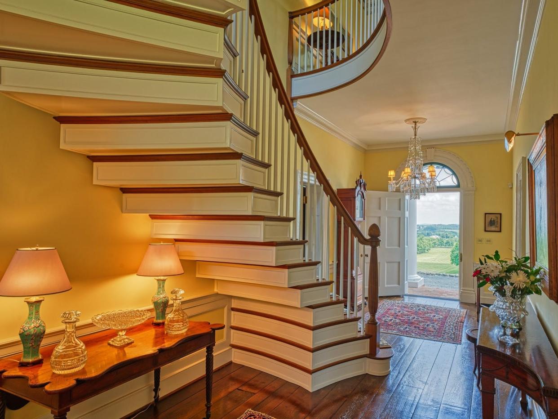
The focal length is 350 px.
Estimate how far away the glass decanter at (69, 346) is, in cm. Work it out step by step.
Endpoints: (69, 310), (68, 373)
Physical size ≈ 32.1 cm
Apparent size = √((69 − 68)² + (373 − 310)²) = 63 px
Depth = focal length × physical size / apparent size = 350 × 32.1 / 63 = 178.3 cm
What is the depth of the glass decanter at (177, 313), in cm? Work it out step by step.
Endpoints: (176, 288), (176, 335)
Physical size ≈ 32.8 cm
Apparent size = 335 − 288 = 47 px
Depth = focal length × physical size / apparent size = 350 × 32.8 / 47 = 244.3 cm
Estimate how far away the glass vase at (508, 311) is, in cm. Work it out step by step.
Endpoints: (508, 285), (508, 344)
Physical size ≈ 34.4 cm
Apparent size = 344 − 285 = 59 px
Depth = focal length × physical size / apparent size = 350 × 34.4 / 59 = 204.1 cm
